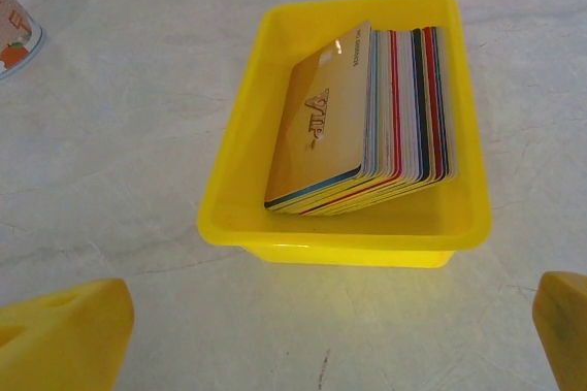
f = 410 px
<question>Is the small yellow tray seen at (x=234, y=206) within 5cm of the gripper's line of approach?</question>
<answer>yep</answer>
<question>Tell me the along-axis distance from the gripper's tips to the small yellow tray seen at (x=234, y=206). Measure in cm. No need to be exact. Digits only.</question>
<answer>6</answer>
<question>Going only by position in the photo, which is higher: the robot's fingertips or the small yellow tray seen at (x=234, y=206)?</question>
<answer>the small yellow tray seen at (x=234, y=206)</answer>
